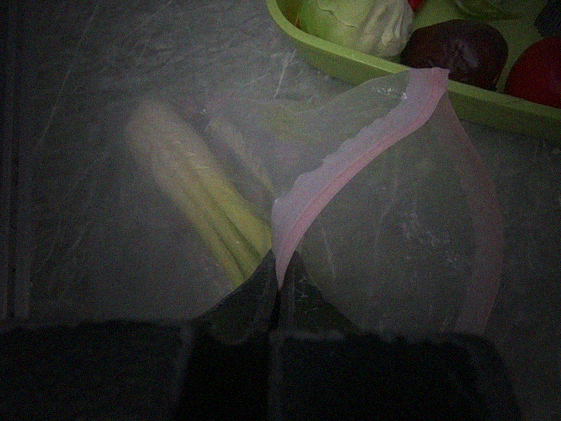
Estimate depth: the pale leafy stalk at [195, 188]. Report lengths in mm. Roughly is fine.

approximately 332 millimeters

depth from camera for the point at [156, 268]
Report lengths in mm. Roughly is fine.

approximately 353 millimeters

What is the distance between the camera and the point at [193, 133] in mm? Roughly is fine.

approximately 358 millimeters

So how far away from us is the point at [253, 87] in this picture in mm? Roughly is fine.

approximately 389 millimeters

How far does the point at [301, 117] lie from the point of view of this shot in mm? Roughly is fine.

approximately 370 millimeters

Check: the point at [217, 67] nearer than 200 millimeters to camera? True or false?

false

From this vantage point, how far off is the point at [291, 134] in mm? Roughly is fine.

approximately 364 millimeters

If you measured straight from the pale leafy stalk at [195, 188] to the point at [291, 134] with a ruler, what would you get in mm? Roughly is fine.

approximately 104 millimeters

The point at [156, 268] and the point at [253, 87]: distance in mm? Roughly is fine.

approximately 202 millimeters

